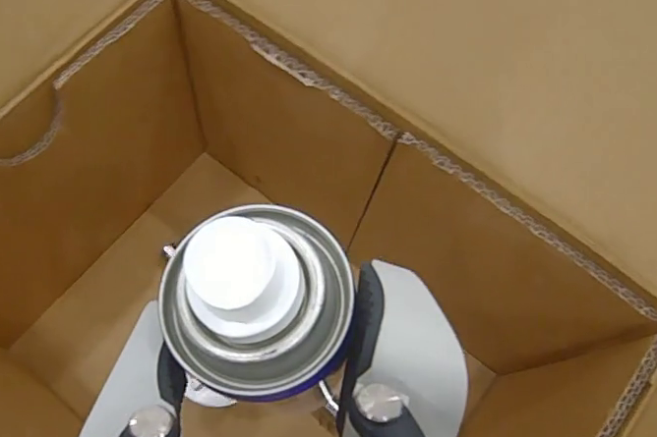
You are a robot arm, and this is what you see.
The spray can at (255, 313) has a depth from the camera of 9 centimetres.
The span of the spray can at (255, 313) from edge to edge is 4 centimetres.
